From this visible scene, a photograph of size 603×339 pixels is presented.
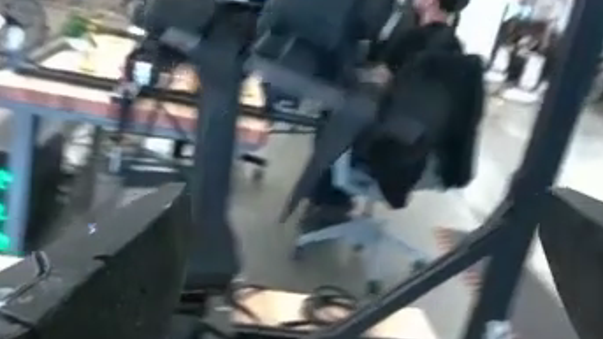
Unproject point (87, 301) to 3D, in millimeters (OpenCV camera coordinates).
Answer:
(-26, 16, 70)

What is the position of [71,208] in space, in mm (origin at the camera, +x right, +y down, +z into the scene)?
(-954, 156, 2397)

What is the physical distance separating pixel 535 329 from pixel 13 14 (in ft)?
14.327

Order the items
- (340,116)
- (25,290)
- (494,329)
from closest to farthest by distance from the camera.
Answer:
1. (25,290)
2. (340,116)
3. (494,329)

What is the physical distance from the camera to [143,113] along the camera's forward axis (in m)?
1.569

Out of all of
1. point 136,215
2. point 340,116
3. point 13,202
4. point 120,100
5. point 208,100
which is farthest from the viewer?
point 13,202

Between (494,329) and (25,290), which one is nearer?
(25,290)

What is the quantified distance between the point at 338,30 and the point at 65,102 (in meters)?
1.390

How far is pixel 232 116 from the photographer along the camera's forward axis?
1.906 feet

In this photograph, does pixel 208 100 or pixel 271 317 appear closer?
pixel 208 100

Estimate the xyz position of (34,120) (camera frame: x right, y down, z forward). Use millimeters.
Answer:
(-750, -140, 1605)

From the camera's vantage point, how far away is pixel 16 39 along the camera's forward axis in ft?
14.339

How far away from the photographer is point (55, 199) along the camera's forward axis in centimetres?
238.1

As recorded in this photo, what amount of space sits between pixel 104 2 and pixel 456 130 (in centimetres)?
360.5

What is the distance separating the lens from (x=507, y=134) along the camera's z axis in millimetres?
5048

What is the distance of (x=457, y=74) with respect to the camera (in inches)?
90.17

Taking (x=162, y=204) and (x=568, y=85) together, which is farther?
(x=568, y=85)

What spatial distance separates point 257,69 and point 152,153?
2639mm

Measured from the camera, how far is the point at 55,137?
204.7 cm

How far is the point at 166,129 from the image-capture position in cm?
162.3

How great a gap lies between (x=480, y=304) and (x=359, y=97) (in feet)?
1.464

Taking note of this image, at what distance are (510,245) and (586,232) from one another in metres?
0.605

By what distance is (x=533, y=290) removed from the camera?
301.6cm
